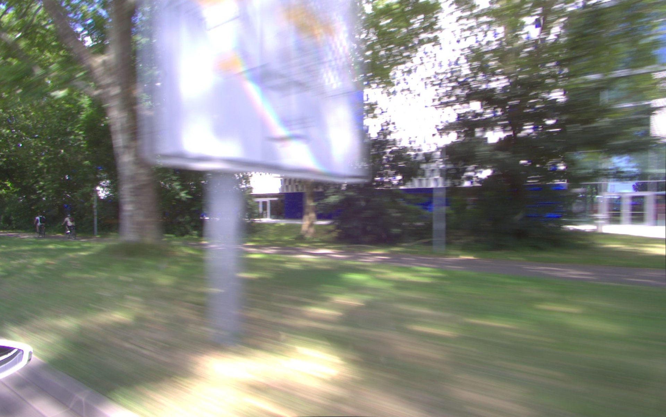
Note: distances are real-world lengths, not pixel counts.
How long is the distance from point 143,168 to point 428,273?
7749 mm

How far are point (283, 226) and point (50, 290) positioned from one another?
80.6 ft

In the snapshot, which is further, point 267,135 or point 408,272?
point 408,272

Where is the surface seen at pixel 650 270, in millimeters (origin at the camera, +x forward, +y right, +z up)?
(9465, 8804, -1477)

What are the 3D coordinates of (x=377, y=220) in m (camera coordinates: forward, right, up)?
(17.30, 2.25, -0.28)

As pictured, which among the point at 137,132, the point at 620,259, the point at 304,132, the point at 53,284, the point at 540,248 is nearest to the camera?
the point at 304,132

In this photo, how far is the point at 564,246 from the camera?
1412 centimetres

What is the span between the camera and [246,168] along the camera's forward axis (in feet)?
12.1

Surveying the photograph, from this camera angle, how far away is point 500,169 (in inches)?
517

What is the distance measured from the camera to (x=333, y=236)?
25.9m

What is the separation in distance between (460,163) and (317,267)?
9.55 metres

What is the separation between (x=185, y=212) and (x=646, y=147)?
2649cm

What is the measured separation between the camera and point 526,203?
546 inches

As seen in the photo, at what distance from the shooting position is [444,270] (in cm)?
814

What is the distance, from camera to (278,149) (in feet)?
13.3

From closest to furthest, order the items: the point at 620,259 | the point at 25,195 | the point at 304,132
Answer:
the point at 304,132 → the point at 620,259 → the point at 25,195

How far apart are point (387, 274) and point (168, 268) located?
4524mm

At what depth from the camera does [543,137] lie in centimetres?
1228

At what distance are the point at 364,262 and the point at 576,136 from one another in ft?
31.3

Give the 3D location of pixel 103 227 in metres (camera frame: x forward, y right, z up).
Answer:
(31.81, -21.51, -1.10)

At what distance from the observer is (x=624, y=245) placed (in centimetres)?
1476

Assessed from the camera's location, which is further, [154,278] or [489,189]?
[489,189]

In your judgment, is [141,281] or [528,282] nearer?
[141,281]
